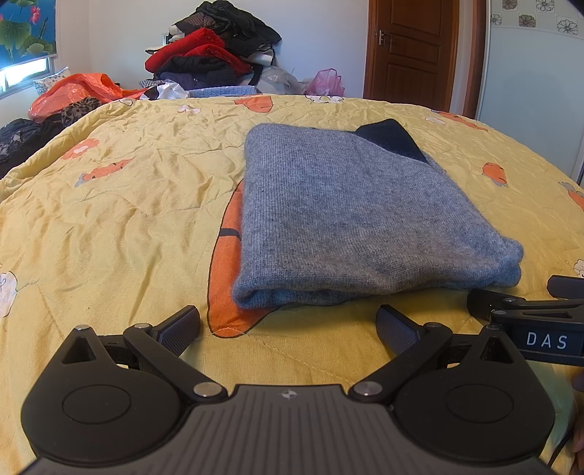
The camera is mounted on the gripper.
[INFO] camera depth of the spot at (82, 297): 144 mm
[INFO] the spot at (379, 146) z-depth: 261 mm
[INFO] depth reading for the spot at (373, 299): 154 mm
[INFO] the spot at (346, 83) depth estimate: 2075 mm
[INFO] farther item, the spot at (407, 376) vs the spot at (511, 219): The spot at (511, 219)
